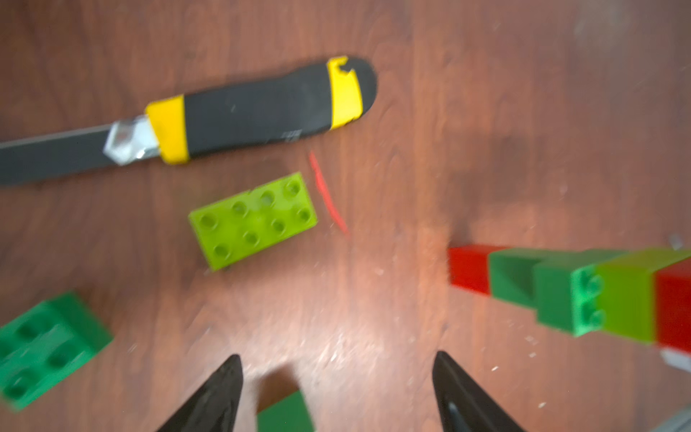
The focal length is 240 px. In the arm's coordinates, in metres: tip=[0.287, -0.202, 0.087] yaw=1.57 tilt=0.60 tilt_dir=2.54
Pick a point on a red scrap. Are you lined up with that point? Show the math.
Red scrap: at (322, 188)
Where the gripper would land if it went straight down: (300, 302)
Gap right in the picture: about 0.016 m
Gap up in the picture: about 0.075 m
Picture right, in the arm's axes = (cos(yaw), sin(yaw)) = (cos(1.57), sin(1.57)) = (0.001, 1.000)
Picture up, in the arm's axes = (-sin(yaw), cos(yaw)) = (-1.000, 0.001)
Move = gap right * picture right + gap up * picture up = 0.016 * (0.001, 1.000) + 0.075 * (-1.000, 0.001) = (-0.075, 0.016) m
New position = tip + move = (0.287, -0.202) + (-0.075, 0.016) = (0.212, -0.186) m
Distance to move = sqrt((-0.075)^2 + 0.016^2) = 0.077 m
Lined up (within 0.02 m)? 0.077 >= 0.02, so no
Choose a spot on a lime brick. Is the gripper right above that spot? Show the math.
Lime brick: at (243, 224)
Where the gripper would land if it went straight down: (300, 302)
Gap right in the picture: about -0.036 m
Gap up in the picture: about 0.051 m
Picture right, in the arm's axes = (cos(yaw), sin(yaw)) = (cos(1.57), sin(1.57)) = (0.001, 1.000)
Picture up, in the arm's axes = (-sin(yaw), cos(yaw)) = (-1.000, 0.001)
Move = gap right * picture right + gap up * picture up = -0.036 * (0.001, 1.000) + 0.051 * (-1.000, 0.001) = (-0.051, -0.036) m
New position = tip + move = (0.287, -0.202) + (-0.051, -0.036) = (0.236, -0.238) m
Distance to move = sqrt((-0.051)^2 + (-0.036)^2) = 0.062 m
Lined up (within 0.02 m)? 0.062 >= 0.02, so no
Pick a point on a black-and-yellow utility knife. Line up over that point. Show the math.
Black-and-yellow utility knife: at (301, 104)
Where the gripper would land if it went straight down: (300, 302)
Gap right in the picture: about -0.004 m
Gap up in the picture: about 0.120 m
Picture right, in the arm's axes = (cos(yaw), sin(yaw)) = (cos(1.57), sin(1.57)) = (0.001, 1.000)
Picture up, in the arm's axes = (-sin(yaw), cos(yaw)) = (-1.000, 0.001)
Move = gap right * picture right + gap up * picture up = -0.004 * (0.001, 1.000) + 0.120 * (-1.000, 0.001) = (-0.120, -0.004) m
New position = tip + move = (0.287, -0.202) + (-0.120, -0.004) = (0.167, -0.206) m
Distance to move = sqrt((-0.120)^2 + (-0.004)^2) = 0.120 m
Lined up before the move (within 0.02 m)? 0.120 >= 0.02, so no
